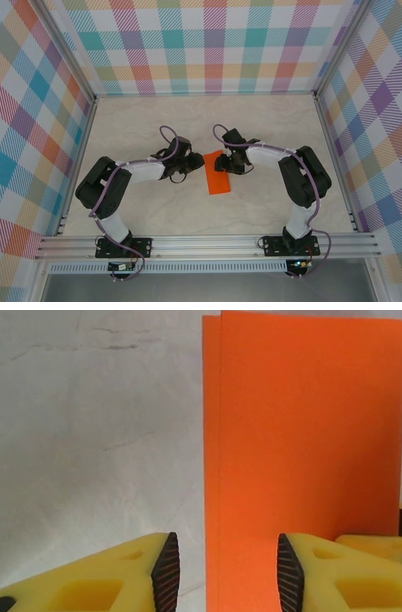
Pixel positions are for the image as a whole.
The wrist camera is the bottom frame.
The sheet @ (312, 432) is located seven centimetres from the end effector's fingertips.
